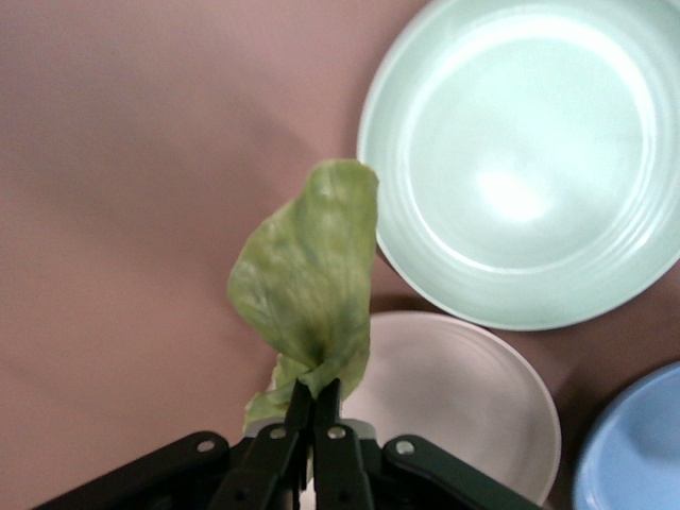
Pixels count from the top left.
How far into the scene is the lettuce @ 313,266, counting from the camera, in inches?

5.7 inches

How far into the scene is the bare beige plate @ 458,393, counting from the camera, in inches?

11.1 inches

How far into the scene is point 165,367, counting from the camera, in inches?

11.7 inches

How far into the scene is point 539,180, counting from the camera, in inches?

9.6 inches

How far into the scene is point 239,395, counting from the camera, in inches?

11.8 inches

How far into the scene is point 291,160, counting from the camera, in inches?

10.2 inches

